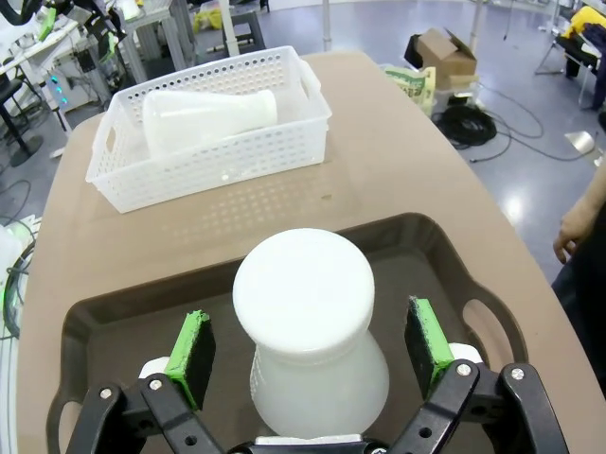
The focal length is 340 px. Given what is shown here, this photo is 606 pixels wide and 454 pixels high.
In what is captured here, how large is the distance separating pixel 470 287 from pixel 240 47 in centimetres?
268.2

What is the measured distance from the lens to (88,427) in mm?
69

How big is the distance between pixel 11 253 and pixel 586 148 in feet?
8.884

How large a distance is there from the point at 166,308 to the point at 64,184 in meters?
0.321

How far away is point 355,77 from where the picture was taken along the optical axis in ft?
1.769

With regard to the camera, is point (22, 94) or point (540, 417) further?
point (22, 94)

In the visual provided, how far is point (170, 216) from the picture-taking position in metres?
0.384

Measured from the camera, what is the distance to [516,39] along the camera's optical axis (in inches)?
102.74

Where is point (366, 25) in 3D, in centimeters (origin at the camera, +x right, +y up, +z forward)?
(57.5, 193.4, 272.2)

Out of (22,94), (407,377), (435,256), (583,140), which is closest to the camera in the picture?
(407,377)

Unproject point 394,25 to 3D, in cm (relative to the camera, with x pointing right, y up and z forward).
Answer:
(84.0, 196.4, 272.2)

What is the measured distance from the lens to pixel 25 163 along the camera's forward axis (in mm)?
2051

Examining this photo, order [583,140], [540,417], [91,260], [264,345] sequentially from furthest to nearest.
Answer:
[583,140] → [91,260] → [264,345] → [540,417]

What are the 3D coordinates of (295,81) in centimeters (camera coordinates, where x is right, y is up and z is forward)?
(-1.2, 22.8, 47.6)

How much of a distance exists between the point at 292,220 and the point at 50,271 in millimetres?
316

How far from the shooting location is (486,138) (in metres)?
1.650

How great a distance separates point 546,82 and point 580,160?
3.211ft

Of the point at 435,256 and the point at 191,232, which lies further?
the point at 191,232

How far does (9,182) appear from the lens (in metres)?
1.948

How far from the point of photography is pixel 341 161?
413mm

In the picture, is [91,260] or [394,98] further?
[394,98]

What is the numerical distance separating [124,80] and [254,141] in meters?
2.485

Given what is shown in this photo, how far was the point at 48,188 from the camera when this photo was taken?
1805 millimetres
